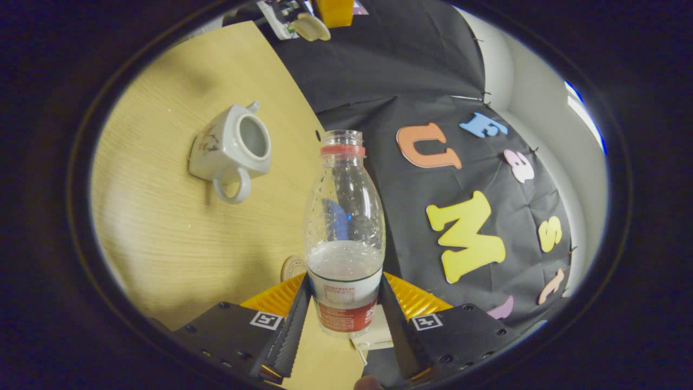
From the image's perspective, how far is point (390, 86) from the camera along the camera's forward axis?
92.6cm

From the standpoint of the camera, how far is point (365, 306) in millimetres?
105

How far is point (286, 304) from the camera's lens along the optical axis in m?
0.08

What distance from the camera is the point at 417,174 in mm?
698

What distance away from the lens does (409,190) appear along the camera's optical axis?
66.5 cm

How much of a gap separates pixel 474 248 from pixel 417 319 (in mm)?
634

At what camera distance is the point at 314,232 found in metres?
0.10

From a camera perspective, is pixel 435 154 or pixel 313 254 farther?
pixel 435 154

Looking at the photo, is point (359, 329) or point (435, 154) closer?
point (359, 329)

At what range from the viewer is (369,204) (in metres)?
0.10

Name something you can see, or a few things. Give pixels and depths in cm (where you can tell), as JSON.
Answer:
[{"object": "round brown coaster", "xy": [292, 267]}, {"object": "loop handle", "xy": [244, 186], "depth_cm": 8.8}, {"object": "red neck ring", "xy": [343, 151]}]

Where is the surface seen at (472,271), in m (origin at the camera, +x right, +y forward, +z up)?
(0.454, 0.456, -0.296)

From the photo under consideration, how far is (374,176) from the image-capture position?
72.1cm

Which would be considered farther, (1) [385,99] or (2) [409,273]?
(1) [385,99]

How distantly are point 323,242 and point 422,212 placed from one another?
59.1 centimetres

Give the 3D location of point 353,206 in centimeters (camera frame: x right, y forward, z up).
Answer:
(0.4, 9.9, -0.4)

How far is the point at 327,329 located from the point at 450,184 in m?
0.74

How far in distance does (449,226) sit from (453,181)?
0.24 meters
